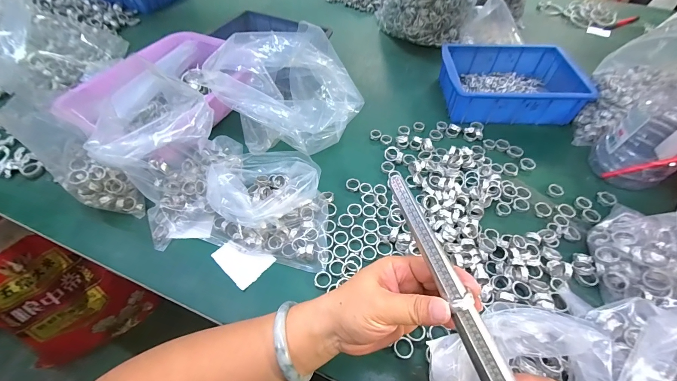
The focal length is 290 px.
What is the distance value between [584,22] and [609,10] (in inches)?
3.96

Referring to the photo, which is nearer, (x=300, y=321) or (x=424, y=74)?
(x=300, y=321)

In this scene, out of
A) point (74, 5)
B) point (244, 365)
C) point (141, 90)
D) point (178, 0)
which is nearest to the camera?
point (244, 365)

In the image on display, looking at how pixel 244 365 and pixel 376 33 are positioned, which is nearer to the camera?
pixel 244 365

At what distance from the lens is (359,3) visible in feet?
2.79

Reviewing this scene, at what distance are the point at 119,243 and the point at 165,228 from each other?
68 millimetres

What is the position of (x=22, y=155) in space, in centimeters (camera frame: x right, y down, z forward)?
(-53.2, -5.8, 49.4)

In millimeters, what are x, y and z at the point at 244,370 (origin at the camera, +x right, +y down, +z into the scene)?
(-77, 147, 240)

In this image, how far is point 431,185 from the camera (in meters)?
0.45

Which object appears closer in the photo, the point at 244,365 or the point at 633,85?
the point at 244,365

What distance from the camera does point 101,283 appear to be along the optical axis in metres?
0.86

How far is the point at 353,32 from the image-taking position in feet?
2.55

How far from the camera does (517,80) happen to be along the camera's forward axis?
1.982ft

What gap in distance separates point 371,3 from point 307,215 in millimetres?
726

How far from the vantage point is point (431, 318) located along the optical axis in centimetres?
21.2

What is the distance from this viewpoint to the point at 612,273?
0.36 meters

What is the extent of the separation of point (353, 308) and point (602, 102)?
56.5 centimetres

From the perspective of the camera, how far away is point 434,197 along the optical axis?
17.07 inches

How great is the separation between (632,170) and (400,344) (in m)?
0.44

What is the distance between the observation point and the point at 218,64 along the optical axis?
479 millimetres

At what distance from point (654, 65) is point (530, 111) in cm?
21.5

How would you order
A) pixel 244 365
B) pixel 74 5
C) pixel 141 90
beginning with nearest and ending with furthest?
pixel 244 365
pixel 141 90
pixel 74 5

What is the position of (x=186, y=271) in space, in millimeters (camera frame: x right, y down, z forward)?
(-199, 107, 385)
